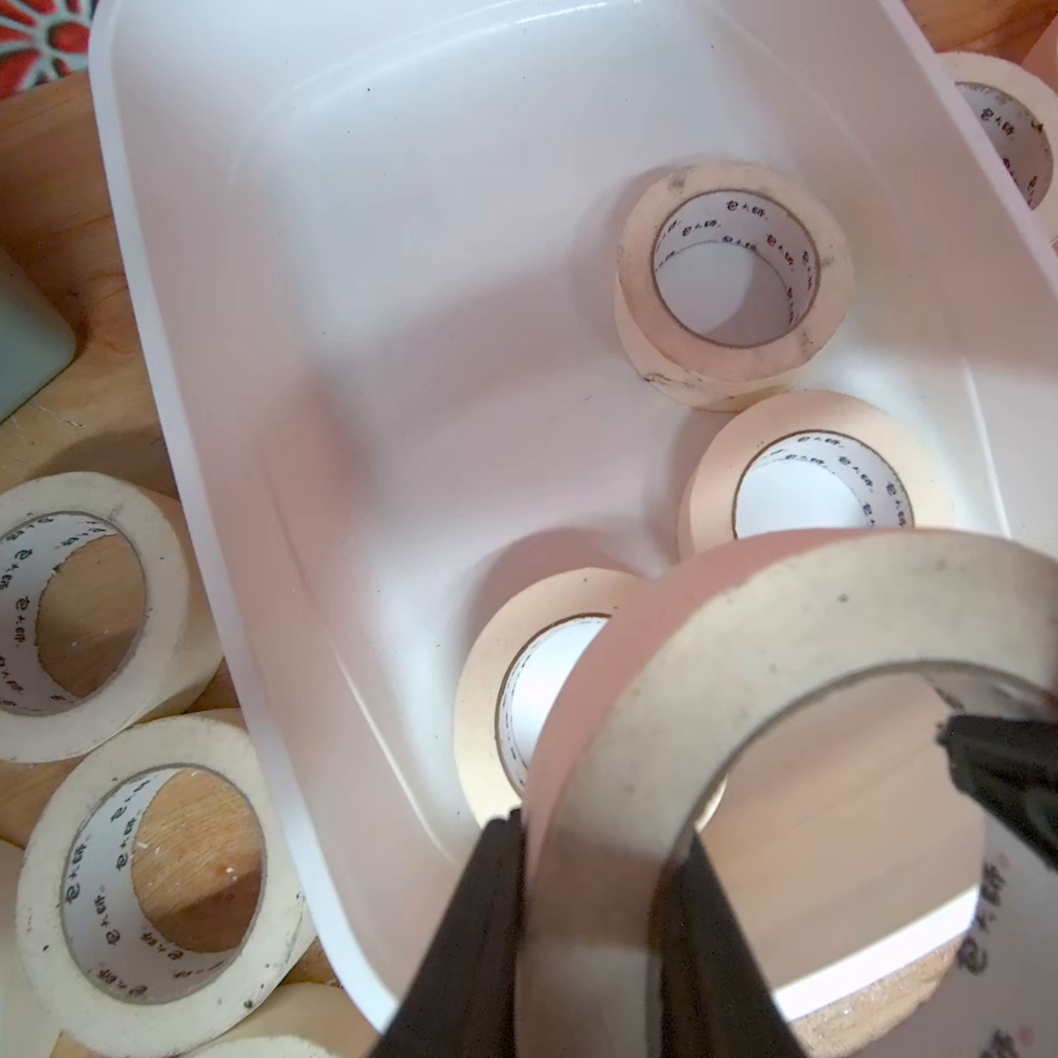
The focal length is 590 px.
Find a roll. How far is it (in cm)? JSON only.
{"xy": [1, 703], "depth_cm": 24.5}
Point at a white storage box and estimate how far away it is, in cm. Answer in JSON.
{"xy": [383, 170], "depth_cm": 33.1}
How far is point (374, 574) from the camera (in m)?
0.29
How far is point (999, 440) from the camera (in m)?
0.27
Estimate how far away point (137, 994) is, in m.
0.23
